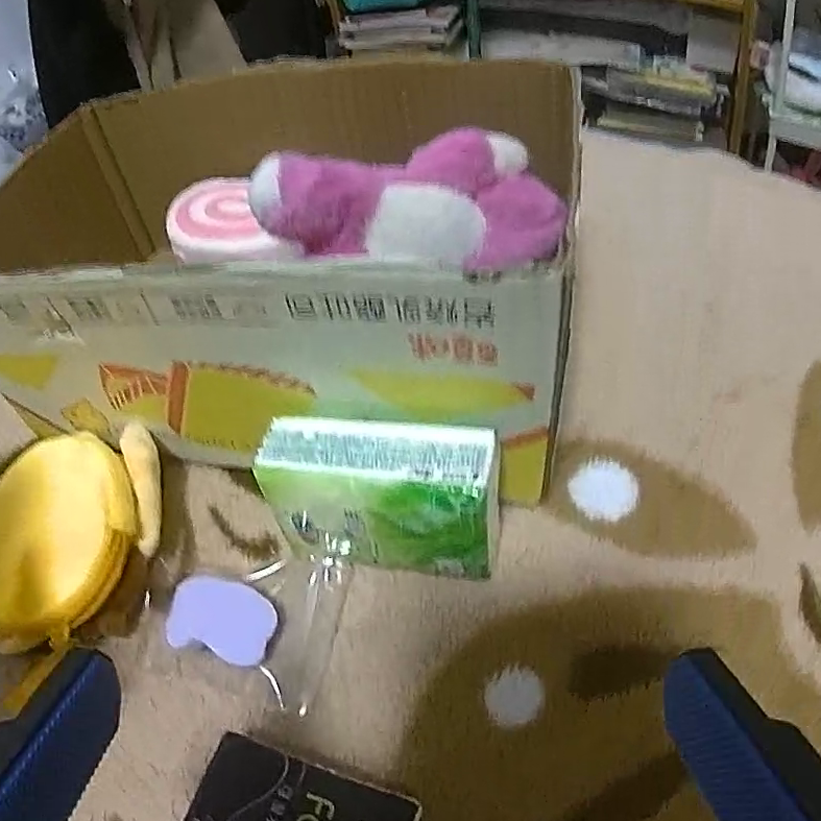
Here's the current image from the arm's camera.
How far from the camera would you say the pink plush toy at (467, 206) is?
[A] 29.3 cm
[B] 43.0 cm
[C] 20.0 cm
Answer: [C] 20.0 cm
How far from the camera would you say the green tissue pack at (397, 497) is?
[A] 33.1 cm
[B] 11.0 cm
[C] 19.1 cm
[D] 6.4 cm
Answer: [C] 19.1 cm
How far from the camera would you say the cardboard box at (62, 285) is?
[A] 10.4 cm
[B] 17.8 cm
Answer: [B] 17.8 cm
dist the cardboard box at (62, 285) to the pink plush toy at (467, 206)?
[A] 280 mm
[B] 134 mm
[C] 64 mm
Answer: [B] 134 mm
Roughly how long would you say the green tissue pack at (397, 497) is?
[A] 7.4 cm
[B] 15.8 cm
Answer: [A] 7.4 cm
